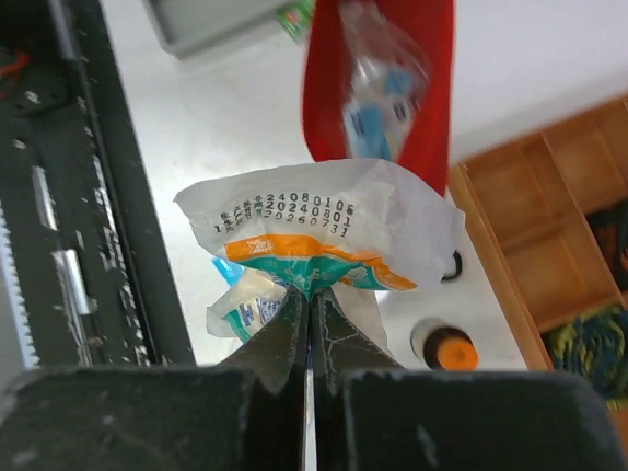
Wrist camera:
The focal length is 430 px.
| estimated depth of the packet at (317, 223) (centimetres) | 12.2 |
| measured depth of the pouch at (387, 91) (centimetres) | 26.2 |
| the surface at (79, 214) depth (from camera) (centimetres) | 45.5 |
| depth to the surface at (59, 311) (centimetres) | 44.4 |
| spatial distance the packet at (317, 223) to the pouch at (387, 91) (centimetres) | 17.0 |
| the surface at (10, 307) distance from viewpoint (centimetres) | 44.7 |
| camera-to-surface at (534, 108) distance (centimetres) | 44.9 |
